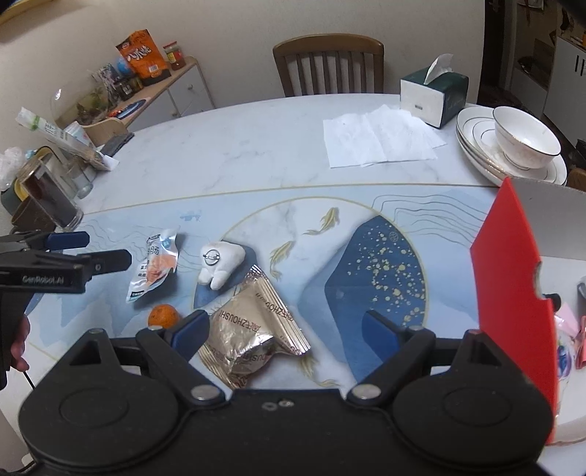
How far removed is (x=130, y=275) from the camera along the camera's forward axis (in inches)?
12.78

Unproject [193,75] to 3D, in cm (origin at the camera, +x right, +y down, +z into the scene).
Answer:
(-40.3, -75.5, 94.8)

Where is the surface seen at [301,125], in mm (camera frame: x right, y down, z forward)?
(27, -220, 445)

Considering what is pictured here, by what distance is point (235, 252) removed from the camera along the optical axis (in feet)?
0.934

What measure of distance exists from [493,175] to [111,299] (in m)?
0.522

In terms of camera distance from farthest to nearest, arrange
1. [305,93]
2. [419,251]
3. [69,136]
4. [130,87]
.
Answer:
[305,93] → [130,87] → [69,136] → [419,251]

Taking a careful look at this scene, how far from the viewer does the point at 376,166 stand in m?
0.350

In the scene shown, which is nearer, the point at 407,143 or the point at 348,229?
the point at 348,229

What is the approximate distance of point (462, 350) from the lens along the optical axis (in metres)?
0.066

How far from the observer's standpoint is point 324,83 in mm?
1005

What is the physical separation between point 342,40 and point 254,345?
1.086m

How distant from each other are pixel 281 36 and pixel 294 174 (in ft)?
2.968

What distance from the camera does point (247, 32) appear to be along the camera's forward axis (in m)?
0.846

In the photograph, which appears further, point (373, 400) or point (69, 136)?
point (69, 136)

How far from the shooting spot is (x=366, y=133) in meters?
0.393

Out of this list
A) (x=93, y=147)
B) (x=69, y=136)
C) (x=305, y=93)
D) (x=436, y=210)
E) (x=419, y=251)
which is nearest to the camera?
(x=419, y=251)

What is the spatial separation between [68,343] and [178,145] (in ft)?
1.387

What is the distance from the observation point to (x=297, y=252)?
0.967ft

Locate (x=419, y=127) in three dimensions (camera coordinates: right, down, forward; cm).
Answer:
(22.1, -20.6, 38.3)

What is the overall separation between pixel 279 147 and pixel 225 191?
11.8 centimetres

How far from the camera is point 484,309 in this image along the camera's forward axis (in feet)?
0.658

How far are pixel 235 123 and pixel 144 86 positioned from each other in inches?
29.68

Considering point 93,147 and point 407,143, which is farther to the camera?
point 93,147
